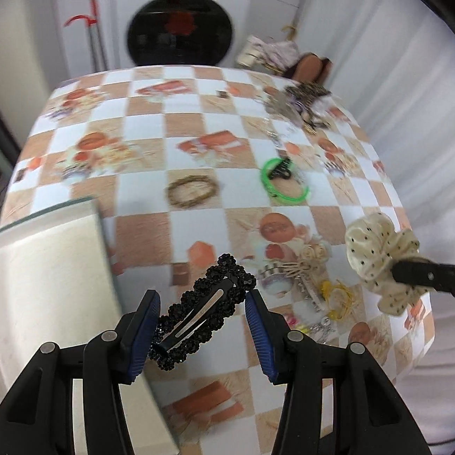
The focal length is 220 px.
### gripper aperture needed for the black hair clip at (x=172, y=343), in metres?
0.027 m

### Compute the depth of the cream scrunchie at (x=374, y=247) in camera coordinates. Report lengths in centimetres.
12.9 cm

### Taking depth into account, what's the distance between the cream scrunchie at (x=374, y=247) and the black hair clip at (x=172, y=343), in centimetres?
16.0 cm

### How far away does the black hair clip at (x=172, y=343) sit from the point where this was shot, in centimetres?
10.7 cm

